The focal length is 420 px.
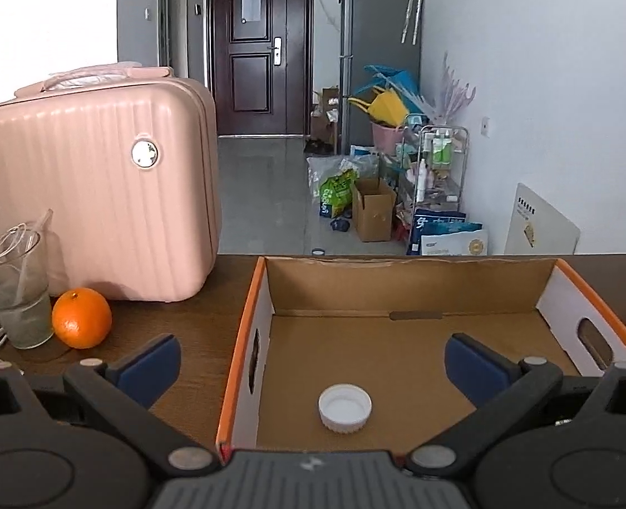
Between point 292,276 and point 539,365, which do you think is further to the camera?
point 292,276

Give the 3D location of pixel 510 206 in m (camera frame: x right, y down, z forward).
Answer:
(0.777, -0.181, 1.502)

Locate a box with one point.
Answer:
[428,273]

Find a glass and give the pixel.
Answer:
[17,293]

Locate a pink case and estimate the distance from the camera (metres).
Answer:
(94, 192), 0.367 metres

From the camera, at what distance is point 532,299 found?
433 mm

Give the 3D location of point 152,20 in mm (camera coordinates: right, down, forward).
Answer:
(-1237, -1770, 2650)

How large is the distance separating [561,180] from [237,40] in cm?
400.5

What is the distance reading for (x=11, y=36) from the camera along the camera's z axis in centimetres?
199.8

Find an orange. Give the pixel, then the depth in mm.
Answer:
[81,318], 354 mm

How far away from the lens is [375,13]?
2.52 meters

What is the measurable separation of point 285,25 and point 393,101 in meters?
2.39

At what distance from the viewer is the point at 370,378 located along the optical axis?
0.36 metres

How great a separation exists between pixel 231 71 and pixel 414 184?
3.16 m

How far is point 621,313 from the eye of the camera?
427 mm

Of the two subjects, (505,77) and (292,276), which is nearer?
(292,276)

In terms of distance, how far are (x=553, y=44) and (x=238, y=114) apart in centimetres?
392.9

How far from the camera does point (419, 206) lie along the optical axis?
6.585 feet

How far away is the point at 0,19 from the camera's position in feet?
6.32

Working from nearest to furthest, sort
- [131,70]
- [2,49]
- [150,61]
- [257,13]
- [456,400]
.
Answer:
[456,400]
[131,70]
[2,49]
[150,61]
[257,13]

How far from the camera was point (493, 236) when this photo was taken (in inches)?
64.99

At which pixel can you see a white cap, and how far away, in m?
(344, 408), 0.314 m

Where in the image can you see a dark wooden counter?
(183, 309)
